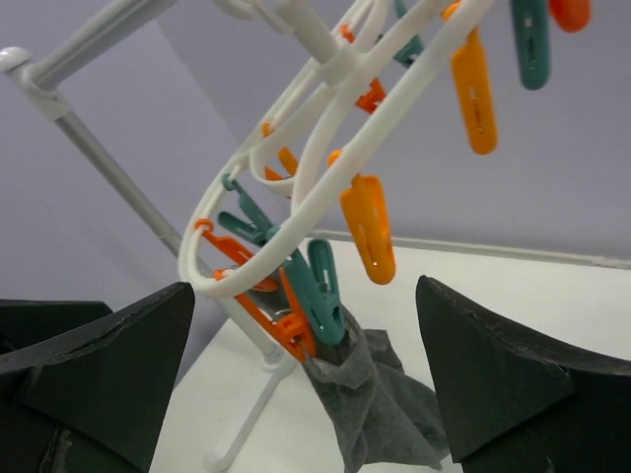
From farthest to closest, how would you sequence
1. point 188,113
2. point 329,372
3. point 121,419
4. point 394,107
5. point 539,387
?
point 188,113, point 329,372, point 394,107, point 121,419, point 539,387

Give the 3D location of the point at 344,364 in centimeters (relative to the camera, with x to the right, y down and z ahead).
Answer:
(1.6, 7.5, 23.3)

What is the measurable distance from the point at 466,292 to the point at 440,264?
77 mm

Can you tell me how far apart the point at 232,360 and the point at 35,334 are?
0.501 m

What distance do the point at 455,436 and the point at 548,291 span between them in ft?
1.664

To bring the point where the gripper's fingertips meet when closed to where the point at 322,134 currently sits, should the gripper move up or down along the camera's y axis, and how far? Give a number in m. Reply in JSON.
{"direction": "up", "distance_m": 0.071}

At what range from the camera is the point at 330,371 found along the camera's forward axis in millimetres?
235

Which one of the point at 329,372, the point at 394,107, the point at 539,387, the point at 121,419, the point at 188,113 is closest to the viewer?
the point at 539,387

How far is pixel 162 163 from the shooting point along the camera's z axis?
70.6 centimetres

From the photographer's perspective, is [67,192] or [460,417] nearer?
[460,417]

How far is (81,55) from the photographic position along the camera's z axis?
0.971 feet

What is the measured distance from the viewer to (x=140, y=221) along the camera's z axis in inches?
27.04

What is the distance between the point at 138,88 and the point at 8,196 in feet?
0.871

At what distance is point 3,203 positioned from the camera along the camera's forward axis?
544mm

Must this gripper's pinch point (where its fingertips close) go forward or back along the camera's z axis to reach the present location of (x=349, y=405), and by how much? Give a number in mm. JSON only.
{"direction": "forward", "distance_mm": 99}

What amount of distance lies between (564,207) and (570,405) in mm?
554

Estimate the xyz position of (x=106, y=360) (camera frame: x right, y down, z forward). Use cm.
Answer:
(-4.9, 2.8, 9.0)

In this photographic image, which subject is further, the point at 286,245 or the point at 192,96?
the point at 192,96

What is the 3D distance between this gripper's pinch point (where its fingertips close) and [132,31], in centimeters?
23.2

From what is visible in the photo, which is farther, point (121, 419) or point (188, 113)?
point (188, 113)

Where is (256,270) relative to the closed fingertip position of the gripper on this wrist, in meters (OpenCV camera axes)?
(-0.024, -0.004, 0.041)

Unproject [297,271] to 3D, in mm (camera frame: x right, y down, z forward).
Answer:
(-11, 17, 208)

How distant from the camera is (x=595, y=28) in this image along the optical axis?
367mm

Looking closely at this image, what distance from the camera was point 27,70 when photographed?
1.113 ft

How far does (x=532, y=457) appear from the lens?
0.073 metres

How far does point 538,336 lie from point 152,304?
0.344ft

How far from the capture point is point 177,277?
29.51 inches
